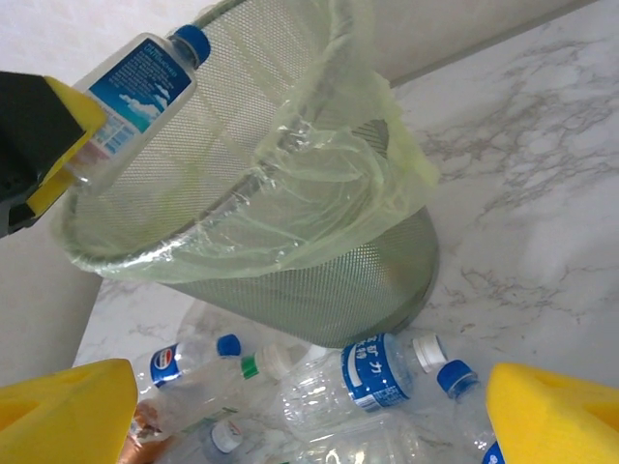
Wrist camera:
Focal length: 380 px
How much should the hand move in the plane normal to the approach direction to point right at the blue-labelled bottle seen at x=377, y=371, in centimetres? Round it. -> 6cm to the right; 18cm down
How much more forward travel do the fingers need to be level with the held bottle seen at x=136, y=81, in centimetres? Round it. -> 20cm
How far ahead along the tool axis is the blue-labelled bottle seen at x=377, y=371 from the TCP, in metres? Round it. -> 0.18m
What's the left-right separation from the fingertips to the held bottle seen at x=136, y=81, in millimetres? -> 118mm to the left
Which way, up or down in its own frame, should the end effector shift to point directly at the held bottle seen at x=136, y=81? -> up
